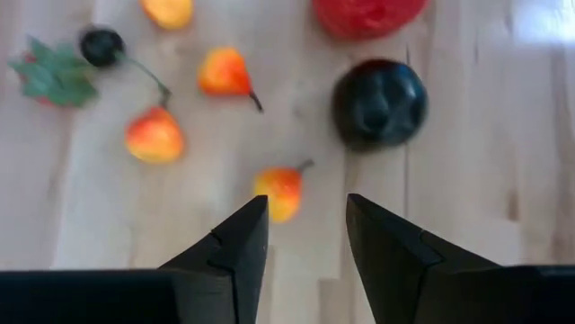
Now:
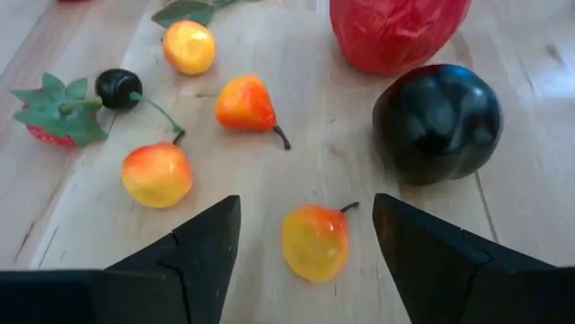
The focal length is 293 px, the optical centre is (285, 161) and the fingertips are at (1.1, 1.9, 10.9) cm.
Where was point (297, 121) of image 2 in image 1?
[270, 82]
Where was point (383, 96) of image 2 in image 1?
[344, 76]
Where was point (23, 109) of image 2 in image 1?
[22, 81]
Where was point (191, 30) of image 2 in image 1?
out of view
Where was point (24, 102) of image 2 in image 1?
[21, 73]
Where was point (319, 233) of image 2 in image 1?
[281, 189]
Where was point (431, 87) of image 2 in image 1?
[378, 83]
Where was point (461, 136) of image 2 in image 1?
[392, 125]
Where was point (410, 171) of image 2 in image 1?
[353, 144]
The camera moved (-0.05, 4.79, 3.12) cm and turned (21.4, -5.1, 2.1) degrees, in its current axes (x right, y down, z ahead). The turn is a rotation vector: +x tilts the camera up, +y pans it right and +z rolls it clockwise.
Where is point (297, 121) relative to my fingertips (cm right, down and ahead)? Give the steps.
In image 1: (270, 82)
Lens distortion: small
With the camera's turn undone = (270, 82) rotated by (-21.4, 5.1, -2.1) degrees = (296, 194)
Parallax in y = 194 - 121 = 73 px
Pixels from centre = 194 - 161 = 33 px
Depth = (focal length * move down - pixels from centre * move ahead) / parallax = (293 * 4.79 - 33 * 3.12) / 73 = (1403.47 - 102.96) / 73 = 1300.51 / 73 = 17.8 cm
Right of the camera = (x - centre x) * depth / focal length = (297 - 285) * 17.8 / 293 = 0.7 cm
Down from the camera = (y - centre y) * depth / focal length = (121 - 161) * 17.8 / 293 = -2.4 cm
Offset = (right, down, depth) - fingertips = (0.7, -2.4, 17.8) - (1.1, 1.9, 10.9) = (-0.4, -4.3, 6.9) cm
Would the fingertips close on that exact spot? no
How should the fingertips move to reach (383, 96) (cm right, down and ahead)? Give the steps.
In image 1: (344, 76)
Lens distortion: small
With the camera's turn undone = (344, 76) rotated by (-21.4, 5.1, -2.1) degrees = (368, 185)
Parallax in y = 185 - 96 = 89 px
Pixels from centre = 185 - 161 = 24 px
Depth = (focal length * move down - pixels from centre * move ahead) / parallax = (293 * 4.79 - 24 * 3.12) / 89 = (1403.47 - 74.88) / 89 = 1328.59 / 89 = 14.9 cm
Right of the camera = (x - centre x) * depth / focal length = (383 - 285) * 14.9 / 293 = 5.0 cm
Down from the camera = (y - centre y) * depth / focal length = (96 - 161) * 14.9 / 293 = -3.3 cm
Offset = (right, down, depth) - fingertips = (5.0, -3.3, 14.9) - (1.1, 1.9, 10.9) = (3.9, -5.2, 4.0) cm
Would the fingertips close on that exact spot? no
